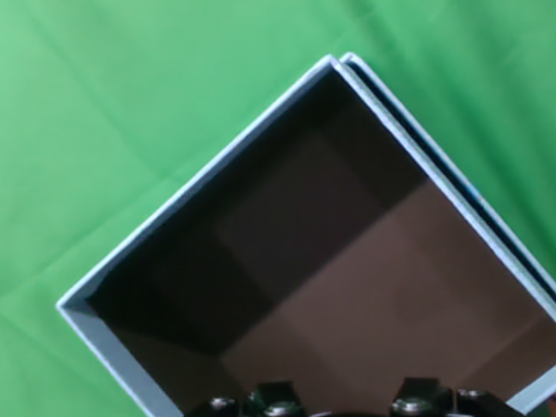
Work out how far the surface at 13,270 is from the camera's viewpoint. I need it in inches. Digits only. 14.7
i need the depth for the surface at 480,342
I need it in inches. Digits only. 12.3
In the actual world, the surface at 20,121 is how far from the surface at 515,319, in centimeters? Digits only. 26.1
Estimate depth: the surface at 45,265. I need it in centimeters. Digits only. 36.8
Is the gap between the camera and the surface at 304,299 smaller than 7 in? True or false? False
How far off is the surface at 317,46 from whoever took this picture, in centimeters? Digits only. 32.6
